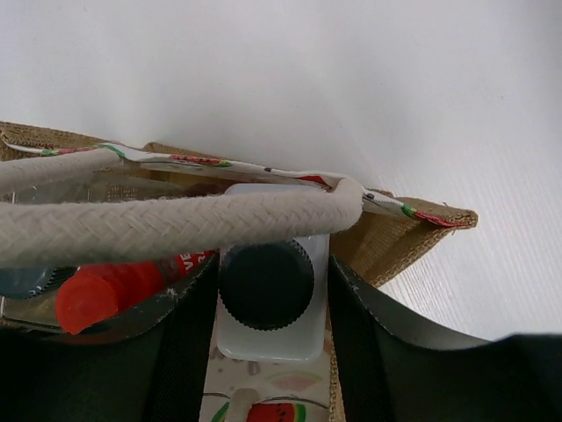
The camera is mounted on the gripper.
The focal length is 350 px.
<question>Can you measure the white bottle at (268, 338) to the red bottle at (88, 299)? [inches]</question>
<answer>Approx. 2.8 in.</answer>
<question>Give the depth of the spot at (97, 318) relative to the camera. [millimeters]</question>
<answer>Approx. 104 mm.</answer>
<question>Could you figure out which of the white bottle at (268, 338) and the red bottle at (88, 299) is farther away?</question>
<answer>The white bottle.</answer>
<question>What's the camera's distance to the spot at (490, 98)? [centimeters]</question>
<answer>Approx. 28.8 cm.</answer>
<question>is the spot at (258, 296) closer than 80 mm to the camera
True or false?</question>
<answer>False.</answer>
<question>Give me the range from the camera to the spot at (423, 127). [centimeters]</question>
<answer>Approx. 29.3 cm.</answer>
